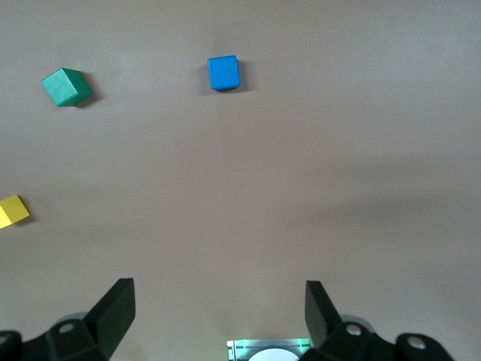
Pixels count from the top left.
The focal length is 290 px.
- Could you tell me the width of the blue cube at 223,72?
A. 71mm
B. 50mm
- B.
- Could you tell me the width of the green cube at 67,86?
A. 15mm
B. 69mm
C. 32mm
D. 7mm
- B.
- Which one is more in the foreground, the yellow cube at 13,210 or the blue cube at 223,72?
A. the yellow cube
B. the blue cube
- B.
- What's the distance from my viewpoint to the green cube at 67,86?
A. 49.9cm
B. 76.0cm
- A.
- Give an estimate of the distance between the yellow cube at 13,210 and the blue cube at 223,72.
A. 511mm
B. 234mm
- A.
